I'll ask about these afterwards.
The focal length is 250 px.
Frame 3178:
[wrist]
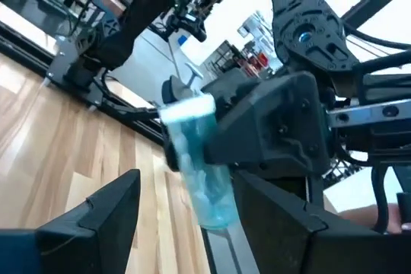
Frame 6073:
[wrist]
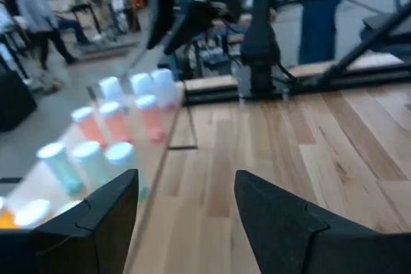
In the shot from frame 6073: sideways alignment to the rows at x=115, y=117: 83 millimetres to the left
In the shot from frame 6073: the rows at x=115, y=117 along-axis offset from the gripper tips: 226 millimetres
